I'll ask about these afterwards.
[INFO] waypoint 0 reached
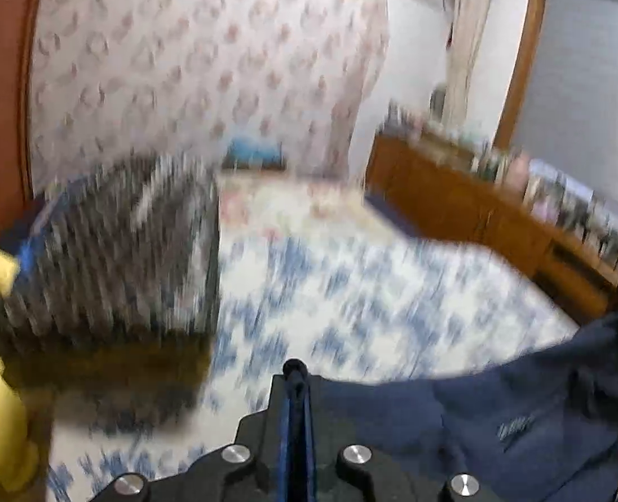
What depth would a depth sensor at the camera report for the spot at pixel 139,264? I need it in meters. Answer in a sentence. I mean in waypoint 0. The distance from the camera to the spot at pixel 139,264 is 0.229 meters.
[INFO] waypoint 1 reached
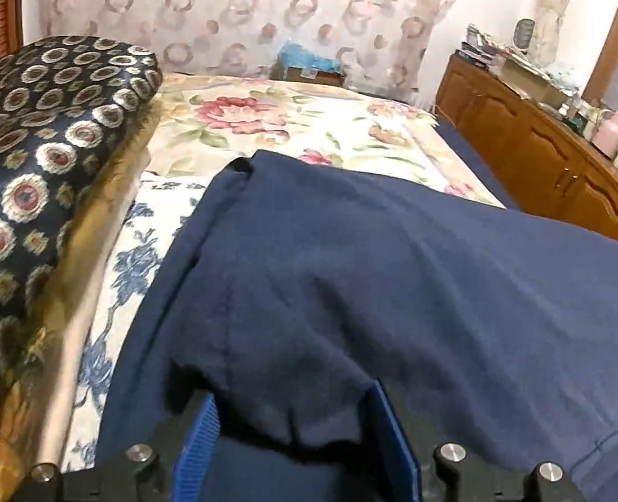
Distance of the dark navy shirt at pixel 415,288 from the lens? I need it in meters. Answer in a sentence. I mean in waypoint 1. The z-distance from the camera to the dark navy shirt at pixel 415,288 is 0.149 meters.
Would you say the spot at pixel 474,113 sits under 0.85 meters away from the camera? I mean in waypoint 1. No
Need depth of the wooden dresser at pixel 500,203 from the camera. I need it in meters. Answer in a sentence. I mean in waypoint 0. The photo places the wooden dresser at pixel 500,203 at a depth of 1.508 meters.
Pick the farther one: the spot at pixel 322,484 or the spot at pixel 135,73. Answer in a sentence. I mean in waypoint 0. As for the spot at pixel 322,484 and the spot at pixel 135,73, the farther away is the spot at pixel 135,73.
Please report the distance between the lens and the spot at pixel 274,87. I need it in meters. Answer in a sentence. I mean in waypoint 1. The camera is separated from the spot at pixel 274,87 by 1.147 meters.
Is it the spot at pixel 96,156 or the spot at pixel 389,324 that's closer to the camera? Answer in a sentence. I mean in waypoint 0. Checking the spot at pixel 96,156 against the spot at pixel 389,324, the one with less depth is the spot at pixel 389,324.
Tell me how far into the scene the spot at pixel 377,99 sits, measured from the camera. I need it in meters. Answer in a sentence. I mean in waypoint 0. The z-distance from the camera to the spot at pixel 377,99 is 2.302 meters.
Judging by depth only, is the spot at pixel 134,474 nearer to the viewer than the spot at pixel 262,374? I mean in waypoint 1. Yes
